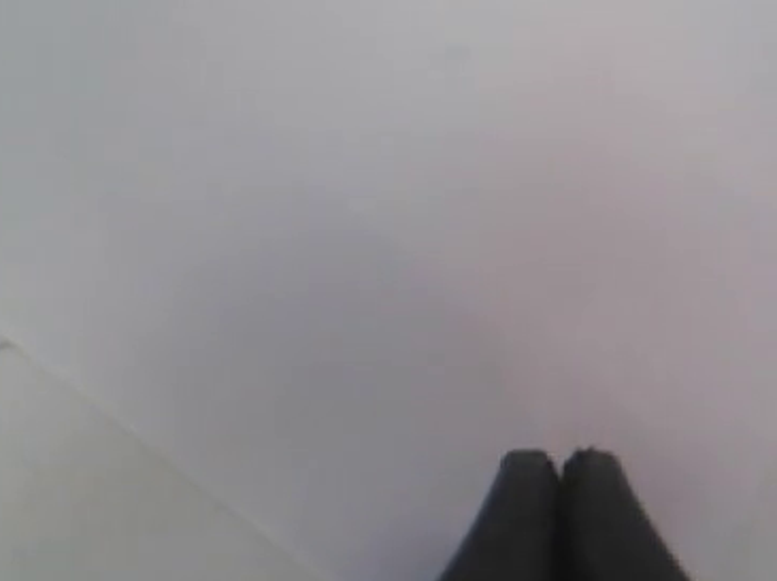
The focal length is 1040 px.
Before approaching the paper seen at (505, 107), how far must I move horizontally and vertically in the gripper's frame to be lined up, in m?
left: 0.007; up: 0.039
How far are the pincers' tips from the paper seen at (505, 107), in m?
0.058
